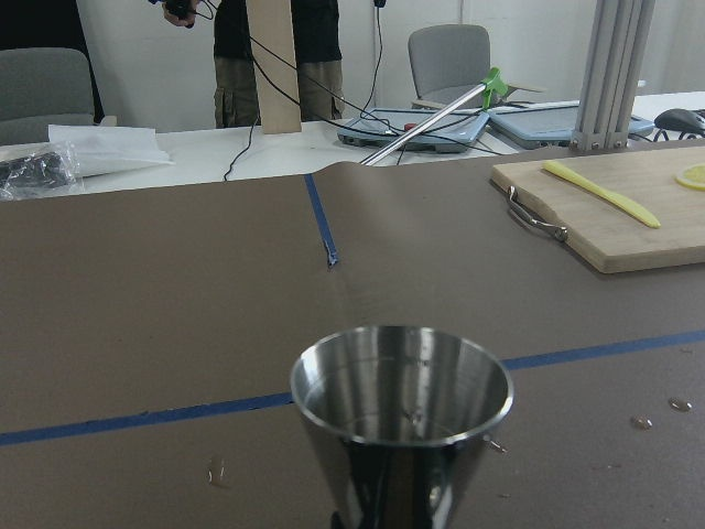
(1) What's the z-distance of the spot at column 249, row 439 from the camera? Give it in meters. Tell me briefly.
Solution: About 0.286 m from the camera.
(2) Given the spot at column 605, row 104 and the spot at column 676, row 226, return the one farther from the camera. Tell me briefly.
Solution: The spot at column 605, row 104 is the farther one.
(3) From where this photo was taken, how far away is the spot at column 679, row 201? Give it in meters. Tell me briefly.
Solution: About 0.502 m from the camera.
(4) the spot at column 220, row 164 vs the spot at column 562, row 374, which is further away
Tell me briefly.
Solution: Farther: the spot at column 220, row 164
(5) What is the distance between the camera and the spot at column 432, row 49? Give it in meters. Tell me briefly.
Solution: It's about 2.110 m away.
